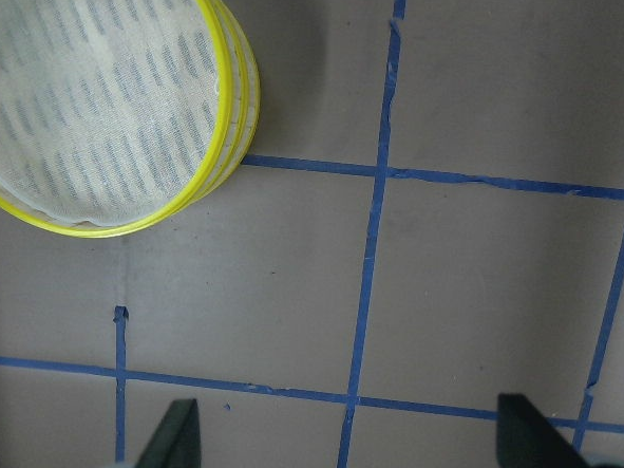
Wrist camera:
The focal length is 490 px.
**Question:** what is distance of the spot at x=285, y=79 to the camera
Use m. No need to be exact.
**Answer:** About 0.44 m from the camera.

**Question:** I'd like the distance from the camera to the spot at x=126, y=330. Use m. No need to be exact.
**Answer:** It's roughly 0.51 m from the lens.

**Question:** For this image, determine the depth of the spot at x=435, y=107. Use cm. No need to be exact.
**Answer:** Looks like 44 cm.

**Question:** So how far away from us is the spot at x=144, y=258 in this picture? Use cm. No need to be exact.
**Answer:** Somewhere near 49 cm.

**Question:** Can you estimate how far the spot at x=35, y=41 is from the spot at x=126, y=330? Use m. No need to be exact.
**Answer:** Somewhere around 0.29 m.

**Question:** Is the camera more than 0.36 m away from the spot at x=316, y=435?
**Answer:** Yes

